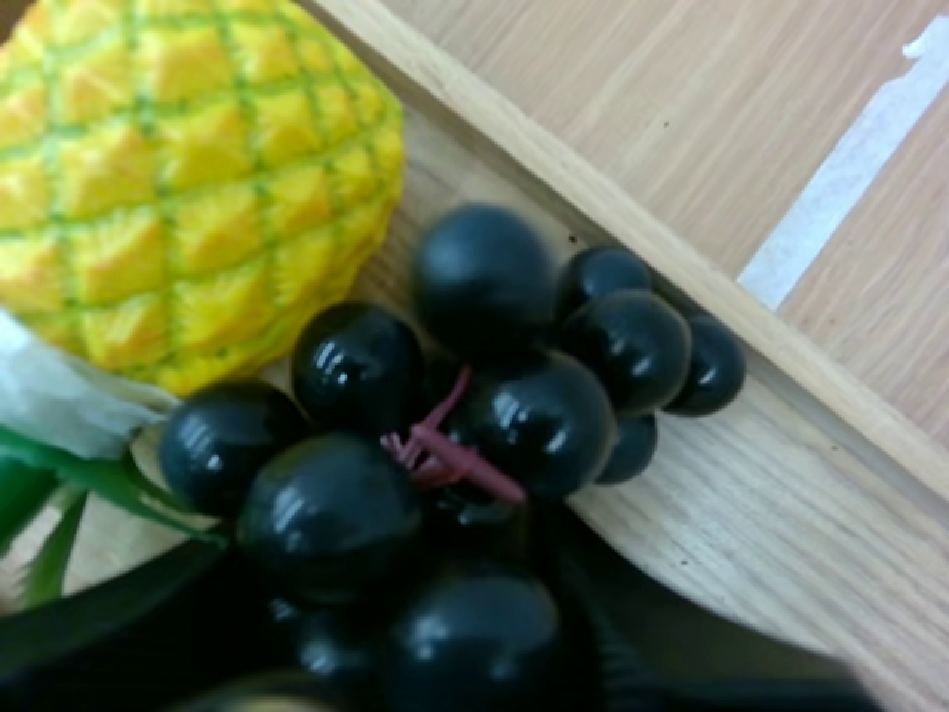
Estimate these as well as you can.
Q1. Tell me the distance from the viewpoint to the grapes. A rough figure will do. Reply in plain English.
A1. 0.08 m.

Q2. Grasp planning: width of one of the grapes? A rough figure will do. Reply in plain English.
A2. 0.02 m

